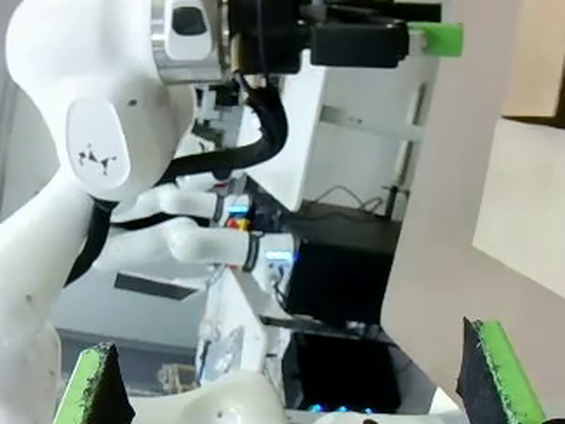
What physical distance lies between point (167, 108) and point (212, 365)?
180.6cm

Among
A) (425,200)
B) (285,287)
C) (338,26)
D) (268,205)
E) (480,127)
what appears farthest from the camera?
(268,205)

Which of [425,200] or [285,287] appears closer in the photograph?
[425,200]

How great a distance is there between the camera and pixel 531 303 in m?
0.627

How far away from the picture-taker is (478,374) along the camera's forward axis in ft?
0.426

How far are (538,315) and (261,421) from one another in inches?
14.26

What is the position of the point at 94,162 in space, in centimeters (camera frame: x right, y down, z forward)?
(-14.8, -3.9, 48.3)

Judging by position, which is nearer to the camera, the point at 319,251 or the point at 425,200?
the point at 425,200

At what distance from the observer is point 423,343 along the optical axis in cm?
82.6

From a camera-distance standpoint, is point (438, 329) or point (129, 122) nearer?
point (129, 122)

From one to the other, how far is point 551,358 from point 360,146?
256.8 centimetres

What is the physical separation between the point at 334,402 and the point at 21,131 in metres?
3.118

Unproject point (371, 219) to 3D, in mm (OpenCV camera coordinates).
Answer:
(330, 29, 2346)

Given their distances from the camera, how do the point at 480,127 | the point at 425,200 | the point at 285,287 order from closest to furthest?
the point at 480,127
the point at 425,200
the point at 285,287

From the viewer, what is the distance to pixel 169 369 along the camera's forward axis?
4.580 metres

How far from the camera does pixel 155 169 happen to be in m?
0.499

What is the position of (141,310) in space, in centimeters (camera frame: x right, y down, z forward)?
(-105.1, 73.8, 463.1)

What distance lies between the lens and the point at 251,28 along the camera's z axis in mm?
429

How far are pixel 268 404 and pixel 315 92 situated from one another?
1.046 metres

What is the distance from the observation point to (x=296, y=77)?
1.827 meters

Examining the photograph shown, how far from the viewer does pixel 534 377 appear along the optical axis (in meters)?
0.596

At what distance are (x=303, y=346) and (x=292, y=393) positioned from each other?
187mm

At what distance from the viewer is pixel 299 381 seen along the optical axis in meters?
2.239
